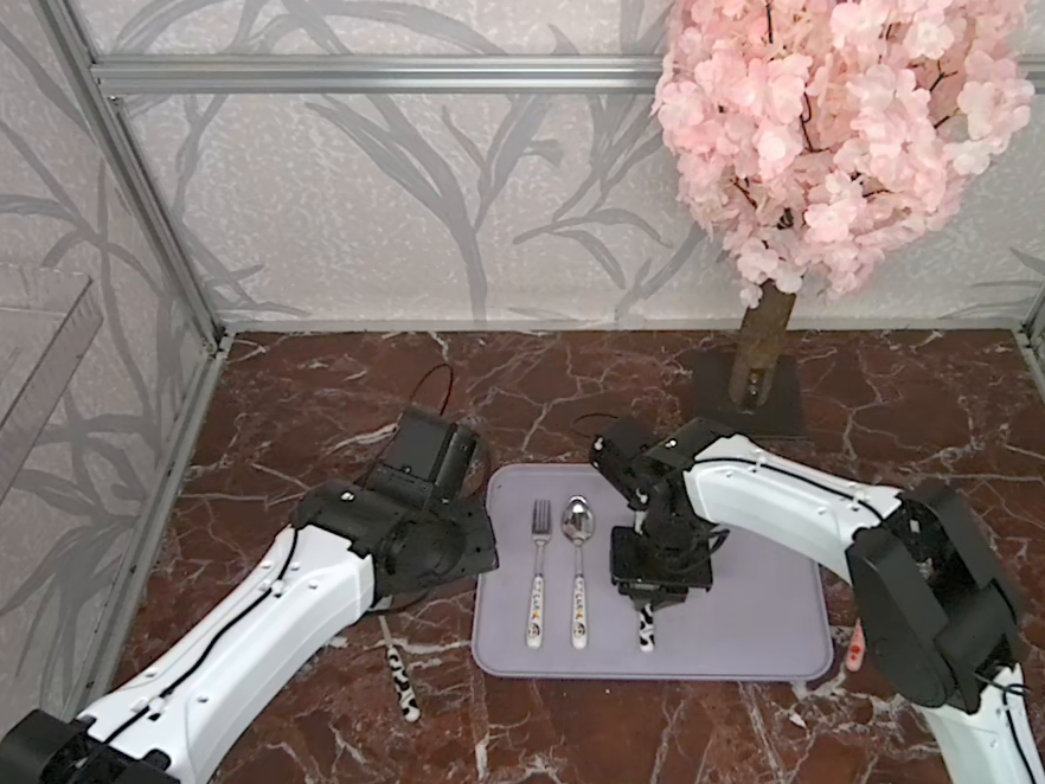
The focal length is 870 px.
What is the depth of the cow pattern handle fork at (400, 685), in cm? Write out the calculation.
Opposite edges: (386, 644), (415, 726)
Physical size ~ 9.1 cm
Size in pixels = sqrt((415 - 386)**2 + (726 - 644)**2) = 87 px
Distance = focal length * physical size / size in pixels = 870 * 9.1 / 87 = 91.0 cm
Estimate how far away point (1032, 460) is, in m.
1.09
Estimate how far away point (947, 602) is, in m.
0.58
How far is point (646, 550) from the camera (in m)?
0.85
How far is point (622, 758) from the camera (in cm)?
86.0
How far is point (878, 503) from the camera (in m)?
0.60
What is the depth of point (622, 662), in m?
0.92
